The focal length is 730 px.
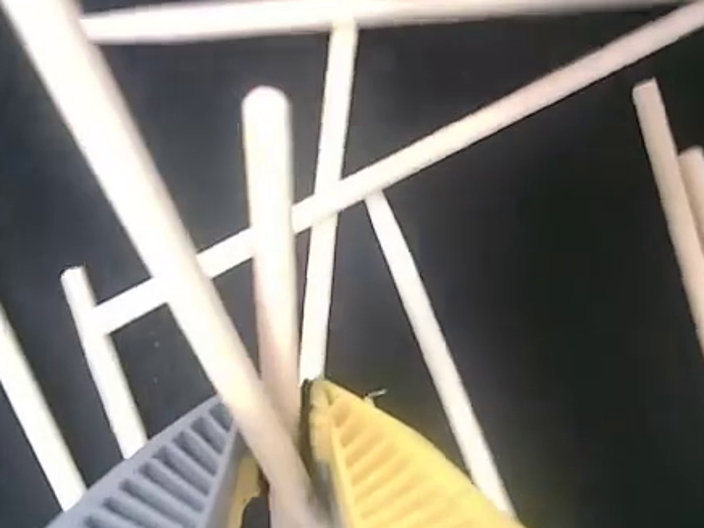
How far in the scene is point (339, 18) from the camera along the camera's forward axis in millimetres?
172

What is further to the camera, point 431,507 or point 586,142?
point 586,142

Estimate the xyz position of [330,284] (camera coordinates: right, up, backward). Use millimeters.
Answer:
(-5, -5, -168)

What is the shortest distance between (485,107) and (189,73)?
2.68 inches

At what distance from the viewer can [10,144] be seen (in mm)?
165

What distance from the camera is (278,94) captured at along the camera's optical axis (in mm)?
169

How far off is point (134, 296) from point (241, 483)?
0.219ft

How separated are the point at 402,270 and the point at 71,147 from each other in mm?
80

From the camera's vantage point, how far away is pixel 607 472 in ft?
0.562

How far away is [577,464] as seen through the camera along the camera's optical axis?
171 mm

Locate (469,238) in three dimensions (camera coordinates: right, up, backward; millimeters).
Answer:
(27, 6, -171)

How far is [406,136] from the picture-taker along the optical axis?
0.561 ft

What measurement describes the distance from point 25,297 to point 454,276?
0.097 metres

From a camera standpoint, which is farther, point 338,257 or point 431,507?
point 338,257

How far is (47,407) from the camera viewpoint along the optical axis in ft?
0.535

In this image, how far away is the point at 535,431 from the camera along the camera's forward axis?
170 mm

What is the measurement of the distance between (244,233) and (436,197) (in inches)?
1.77

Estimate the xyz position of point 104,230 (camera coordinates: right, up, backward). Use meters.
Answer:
(-0.056, 0.008, -0.166)

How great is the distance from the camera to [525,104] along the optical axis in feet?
0.568

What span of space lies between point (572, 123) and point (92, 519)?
0.135 m

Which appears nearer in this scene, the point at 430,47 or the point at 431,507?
the point at 431,507
